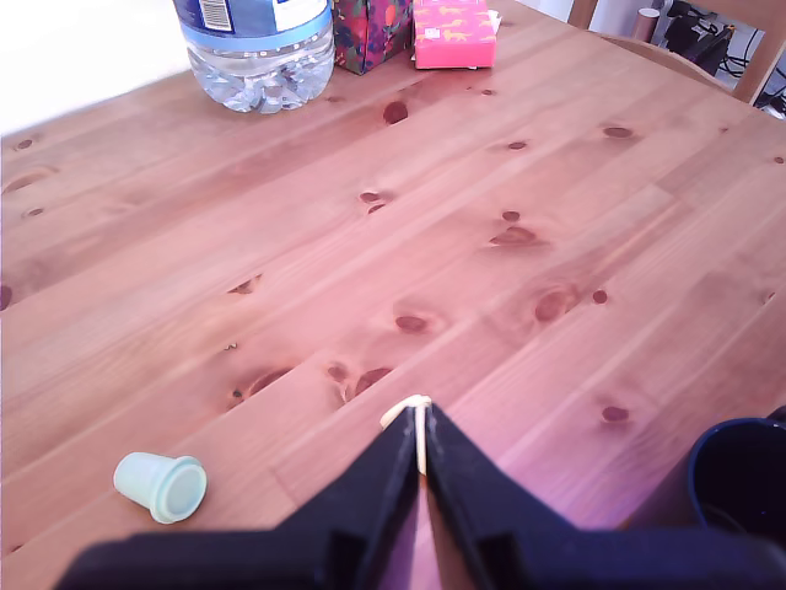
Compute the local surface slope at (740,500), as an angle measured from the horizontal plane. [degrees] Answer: 89
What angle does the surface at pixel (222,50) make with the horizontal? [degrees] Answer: 80
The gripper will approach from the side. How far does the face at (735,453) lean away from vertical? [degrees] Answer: 8
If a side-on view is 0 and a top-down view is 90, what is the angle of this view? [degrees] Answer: 51
